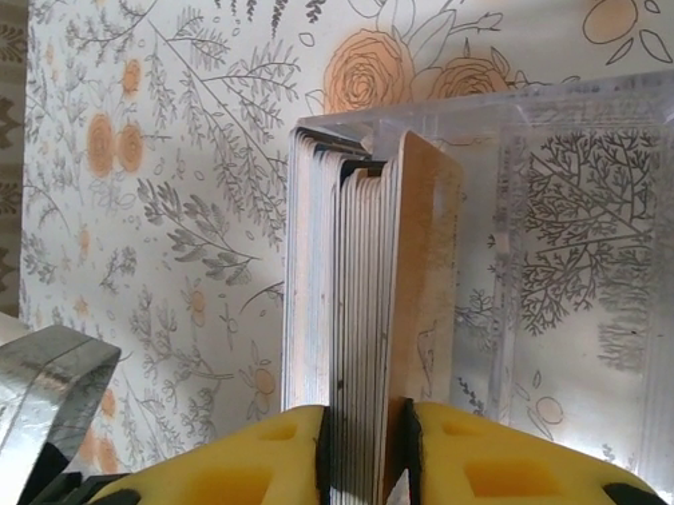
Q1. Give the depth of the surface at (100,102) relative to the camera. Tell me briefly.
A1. Around 32.2 cm.

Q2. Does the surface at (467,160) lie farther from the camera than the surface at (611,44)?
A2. Yep

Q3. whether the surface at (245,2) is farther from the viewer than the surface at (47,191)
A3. Nope

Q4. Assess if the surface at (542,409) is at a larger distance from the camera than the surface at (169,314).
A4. Nope

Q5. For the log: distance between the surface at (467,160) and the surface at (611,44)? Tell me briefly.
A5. approx 4.8 cm

